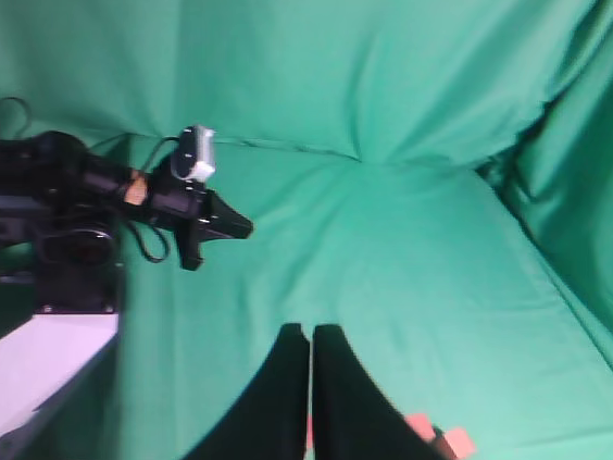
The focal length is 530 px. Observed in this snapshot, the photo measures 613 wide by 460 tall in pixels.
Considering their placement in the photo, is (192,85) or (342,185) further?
(342,185)

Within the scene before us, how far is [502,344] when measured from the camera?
82.4cm

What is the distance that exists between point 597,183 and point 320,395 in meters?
0.980

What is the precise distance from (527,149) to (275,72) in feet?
1.761

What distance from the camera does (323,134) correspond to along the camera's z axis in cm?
102.1

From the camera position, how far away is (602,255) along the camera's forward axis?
0.929 meters

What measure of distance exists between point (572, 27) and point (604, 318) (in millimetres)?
500

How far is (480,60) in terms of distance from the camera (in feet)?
3.047

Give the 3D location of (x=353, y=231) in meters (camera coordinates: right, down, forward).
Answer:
(0.083, 0.002, 0.930)

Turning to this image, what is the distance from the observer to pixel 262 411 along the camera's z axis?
0.083m

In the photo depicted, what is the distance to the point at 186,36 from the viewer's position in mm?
809

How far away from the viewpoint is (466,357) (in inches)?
30.92

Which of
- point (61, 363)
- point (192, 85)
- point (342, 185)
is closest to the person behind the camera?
point (61, 363)

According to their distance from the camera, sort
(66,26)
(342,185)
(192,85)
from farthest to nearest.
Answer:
(342,185) → (192,85) → (66,26)

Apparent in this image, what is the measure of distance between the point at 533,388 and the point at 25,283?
69.1cm

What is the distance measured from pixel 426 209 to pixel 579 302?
0.313 meters

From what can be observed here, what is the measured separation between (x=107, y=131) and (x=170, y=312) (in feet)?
1.293

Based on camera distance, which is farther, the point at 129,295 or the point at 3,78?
the point at 3,78

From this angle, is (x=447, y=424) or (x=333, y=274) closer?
(x=447, y=424)

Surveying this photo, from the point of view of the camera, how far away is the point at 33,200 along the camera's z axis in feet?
1.816

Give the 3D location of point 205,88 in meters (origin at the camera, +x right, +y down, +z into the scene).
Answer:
(-0.170, -0.239, 0.894)

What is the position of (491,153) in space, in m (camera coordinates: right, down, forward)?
(0.388, -0.159, 1.109)

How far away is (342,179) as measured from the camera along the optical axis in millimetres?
1037
